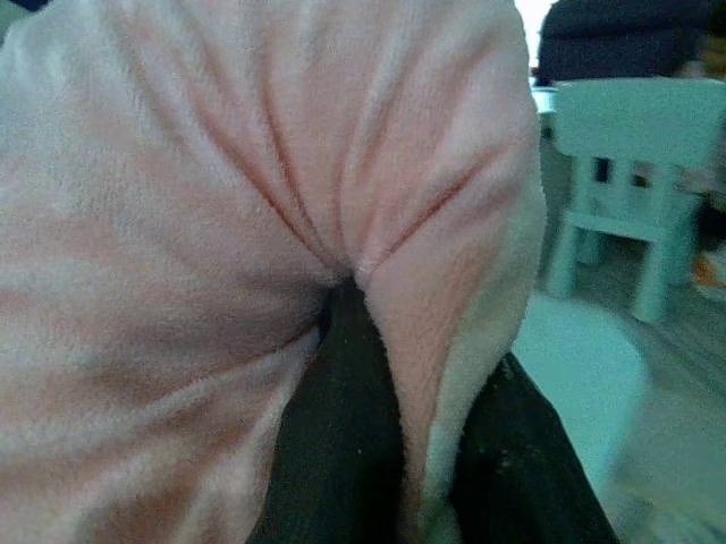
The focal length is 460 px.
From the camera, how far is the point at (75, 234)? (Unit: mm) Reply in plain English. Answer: It's roughly 84 mm from the lens.
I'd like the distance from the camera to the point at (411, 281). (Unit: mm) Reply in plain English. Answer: Roughly 68 mm.
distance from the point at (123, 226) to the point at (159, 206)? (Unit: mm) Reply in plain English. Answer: They're about 7 mm apart.
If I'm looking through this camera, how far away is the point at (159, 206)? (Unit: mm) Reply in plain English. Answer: Looks like 85 mm.
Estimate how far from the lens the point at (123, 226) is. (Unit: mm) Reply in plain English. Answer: 84 mm from the camera.
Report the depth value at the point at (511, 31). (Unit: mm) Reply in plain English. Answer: Close to 80 mm.
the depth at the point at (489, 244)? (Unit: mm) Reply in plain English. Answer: Approximately 67 mm.
